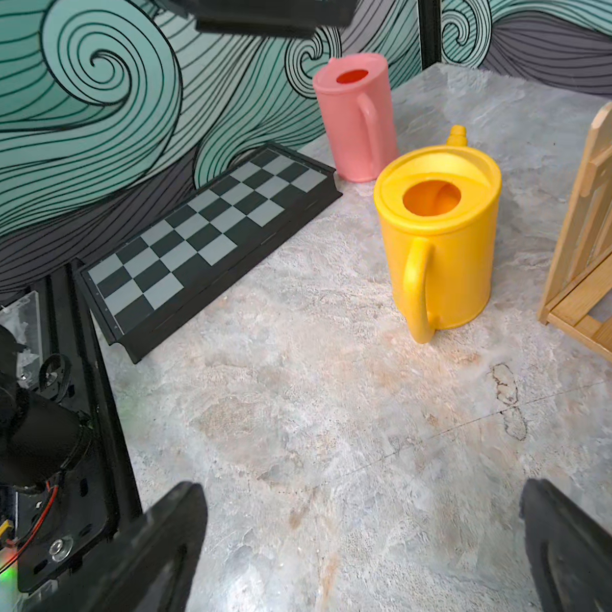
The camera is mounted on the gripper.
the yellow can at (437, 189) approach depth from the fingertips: 8.5 inches
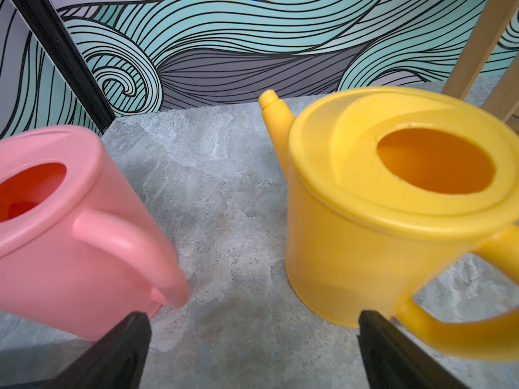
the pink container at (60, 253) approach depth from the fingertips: 0.6 inches
